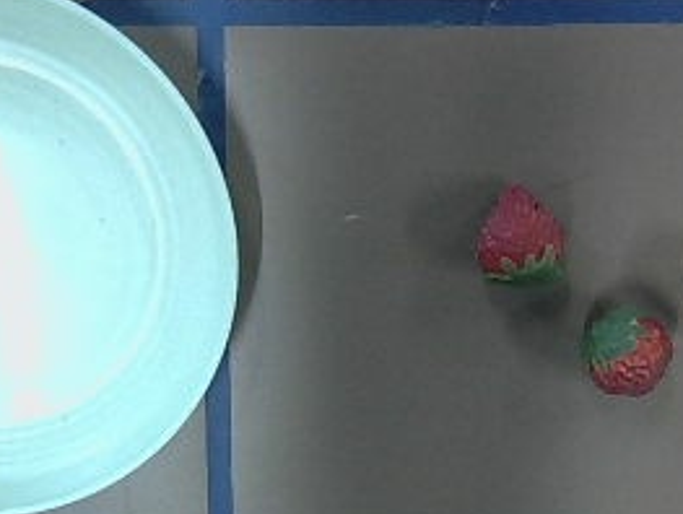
Query: What's the camera's distance to the surface at (357, 484)?
Result: Roughly 0.477 m from the viewpoint.
Query: Where along the depth axis is the surface at (520, 170), counting from the camera?
Result: 0.452 m from the camera.
Query: I want to know how far the surface at (312, 380) is from the camera.
Result: Estimated at 0.467 m.
